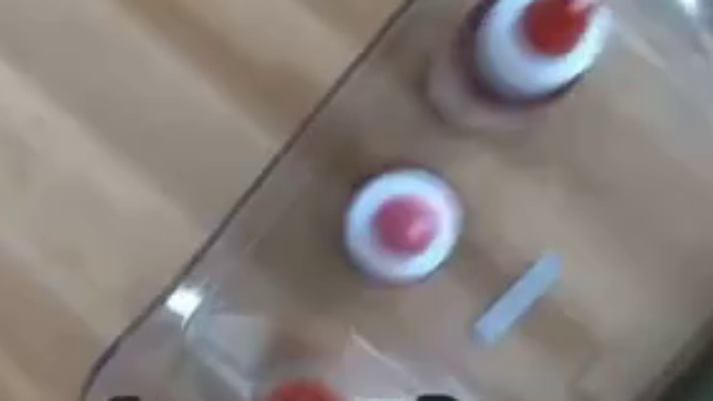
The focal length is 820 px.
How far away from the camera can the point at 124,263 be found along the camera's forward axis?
0.30 meters

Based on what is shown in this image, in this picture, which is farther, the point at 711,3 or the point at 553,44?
the point at 711,3

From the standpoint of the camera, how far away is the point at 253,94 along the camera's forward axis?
0.31m

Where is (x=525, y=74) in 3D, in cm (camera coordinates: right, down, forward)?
(4.1, -3.1, 21.9)

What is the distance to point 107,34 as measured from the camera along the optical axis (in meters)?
0.30

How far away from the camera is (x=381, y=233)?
211 millimetres

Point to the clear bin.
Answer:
(706, 286)

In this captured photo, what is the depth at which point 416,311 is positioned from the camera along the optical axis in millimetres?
312

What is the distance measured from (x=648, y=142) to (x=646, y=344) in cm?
7.4

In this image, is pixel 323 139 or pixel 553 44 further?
pixel 323 139

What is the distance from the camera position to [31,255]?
11.87 inches

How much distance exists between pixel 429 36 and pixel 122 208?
0.425ft

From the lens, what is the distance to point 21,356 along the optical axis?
300 mm

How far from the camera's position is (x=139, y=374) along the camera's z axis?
30.2 centimetres

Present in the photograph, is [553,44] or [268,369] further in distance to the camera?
[268,369]

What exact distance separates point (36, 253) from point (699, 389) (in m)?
0.25

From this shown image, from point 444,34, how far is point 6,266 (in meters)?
0.19

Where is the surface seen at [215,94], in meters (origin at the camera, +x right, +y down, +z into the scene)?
(-0.053, -0.039, 0.307)
